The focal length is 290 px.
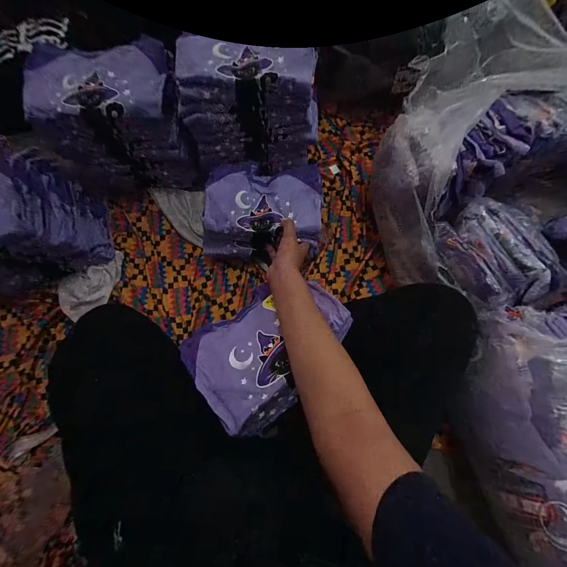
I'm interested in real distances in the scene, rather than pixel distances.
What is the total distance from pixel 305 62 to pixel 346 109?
0.282m

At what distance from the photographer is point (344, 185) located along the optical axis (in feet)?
2.133

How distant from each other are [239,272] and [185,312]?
5.42 inches

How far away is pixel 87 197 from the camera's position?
22.98 inches

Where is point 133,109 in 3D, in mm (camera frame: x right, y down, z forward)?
(-255, -296, 489)

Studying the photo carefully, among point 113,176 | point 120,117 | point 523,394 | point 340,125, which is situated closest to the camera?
point 523,394

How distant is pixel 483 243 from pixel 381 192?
19.1 cm

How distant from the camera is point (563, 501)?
33.9 centimetres

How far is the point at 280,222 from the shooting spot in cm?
52.2

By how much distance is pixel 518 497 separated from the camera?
0.371m

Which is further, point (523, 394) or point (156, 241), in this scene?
point (156, 241)

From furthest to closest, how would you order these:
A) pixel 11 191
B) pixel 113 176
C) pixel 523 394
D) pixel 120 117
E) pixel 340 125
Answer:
pixel 340 125 → pixel 113 176 → pixel 120 117 → pixel 11 191 → pixel 523 394

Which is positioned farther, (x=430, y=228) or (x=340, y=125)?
(x=340, y=125)

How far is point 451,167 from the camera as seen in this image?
44.8 centimetres

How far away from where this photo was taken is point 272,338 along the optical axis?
43.0cm

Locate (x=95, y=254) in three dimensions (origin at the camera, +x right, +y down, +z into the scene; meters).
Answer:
(-0.389, -0.060, 0.592)

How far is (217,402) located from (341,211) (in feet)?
1.512

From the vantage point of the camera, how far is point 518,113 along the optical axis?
474 millimetres

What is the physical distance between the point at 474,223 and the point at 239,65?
1.488ft

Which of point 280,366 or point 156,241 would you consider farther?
point 156,241

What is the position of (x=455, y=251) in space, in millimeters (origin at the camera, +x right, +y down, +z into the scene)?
(277, -52, 461)

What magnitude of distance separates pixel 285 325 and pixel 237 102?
386mm

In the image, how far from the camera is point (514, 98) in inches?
18.98
